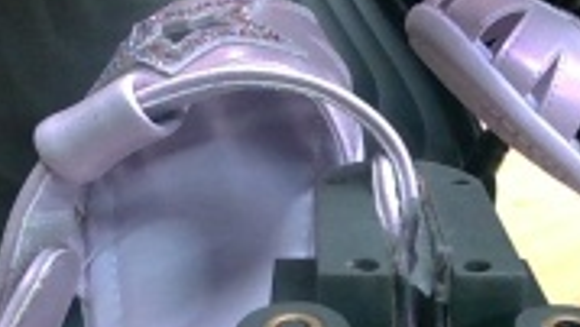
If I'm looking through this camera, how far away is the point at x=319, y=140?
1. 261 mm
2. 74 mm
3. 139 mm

3. 139 mm

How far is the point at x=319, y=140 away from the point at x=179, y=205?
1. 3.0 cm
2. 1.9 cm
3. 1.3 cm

1. 3.0 cm

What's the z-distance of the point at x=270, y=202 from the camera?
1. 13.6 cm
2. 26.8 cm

1. 13.6 cm

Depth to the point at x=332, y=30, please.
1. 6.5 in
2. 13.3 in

2. 13.3 in

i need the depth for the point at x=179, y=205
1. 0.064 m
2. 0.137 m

2. 0.137 m

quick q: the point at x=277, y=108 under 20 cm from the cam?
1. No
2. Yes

2. Yes

